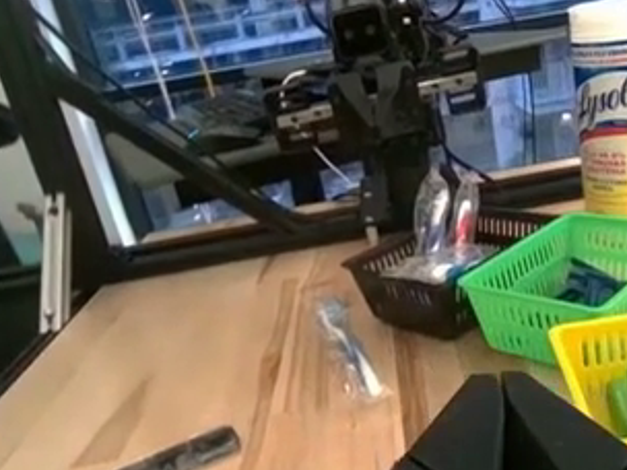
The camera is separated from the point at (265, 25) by 347.9 cm.
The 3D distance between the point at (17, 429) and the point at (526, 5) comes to 339.8 cm.
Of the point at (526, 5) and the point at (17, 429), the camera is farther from the point at (526, 5).
